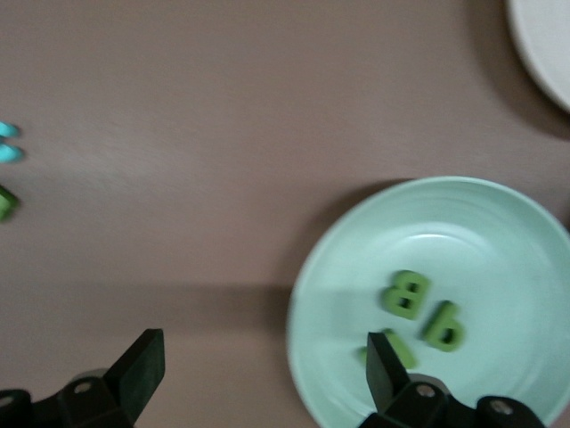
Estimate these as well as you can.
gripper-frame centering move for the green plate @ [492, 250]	15.1 cm right; 3.4 cm up
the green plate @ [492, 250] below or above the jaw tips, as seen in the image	above
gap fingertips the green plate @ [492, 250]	17.2 cm
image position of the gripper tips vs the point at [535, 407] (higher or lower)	higher
